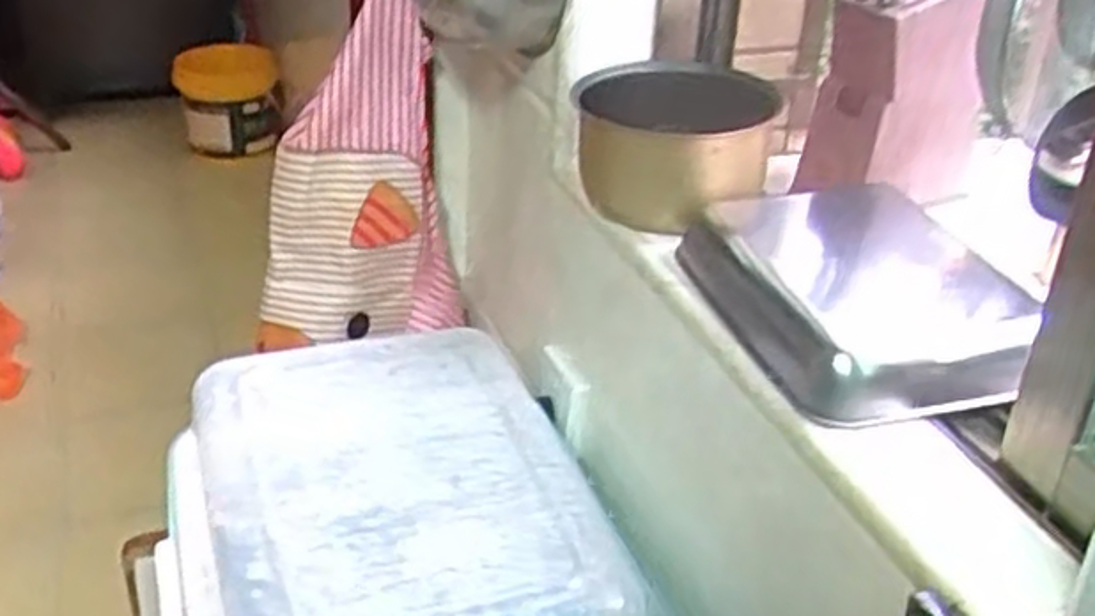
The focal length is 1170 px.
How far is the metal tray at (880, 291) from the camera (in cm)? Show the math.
Endpoints: (725, 201), (983, 406)
Physical size ~ 23.2 cm
Size in the image = sqrt((983 - 725)**2 + (406 - 201)**2) = 330 px
Distance from the camera = focal length * physical size / size in the image = 1170 * 23.2 / 330 = 82.3 cm
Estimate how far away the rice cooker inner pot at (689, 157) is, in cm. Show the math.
Endpoints: (572, 99), (782, 99)
Physical size ~ 17.4 cm
Size in the image = 782 - 572 = 210 px
Distance from the camera = focal length * physical size / size in the image = 1170 * 17.4 / 210 = 96.9 cm
